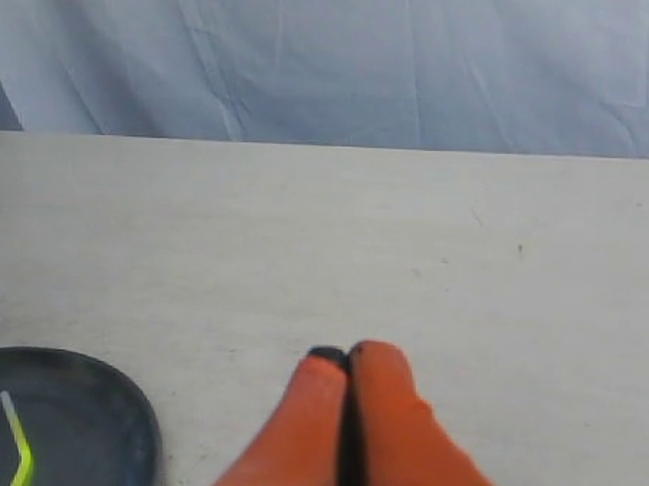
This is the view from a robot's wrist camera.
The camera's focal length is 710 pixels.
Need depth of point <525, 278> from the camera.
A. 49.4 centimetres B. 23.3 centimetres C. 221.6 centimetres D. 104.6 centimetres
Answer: A
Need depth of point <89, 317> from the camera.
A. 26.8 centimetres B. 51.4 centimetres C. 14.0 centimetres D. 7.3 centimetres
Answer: B
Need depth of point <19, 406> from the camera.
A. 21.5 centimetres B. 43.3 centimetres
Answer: B
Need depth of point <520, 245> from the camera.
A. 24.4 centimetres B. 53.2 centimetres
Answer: B
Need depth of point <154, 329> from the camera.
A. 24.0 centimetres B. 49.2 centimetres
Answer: B
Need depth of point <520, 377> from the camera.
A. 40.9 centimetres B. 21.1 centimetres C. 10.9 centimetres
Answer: A
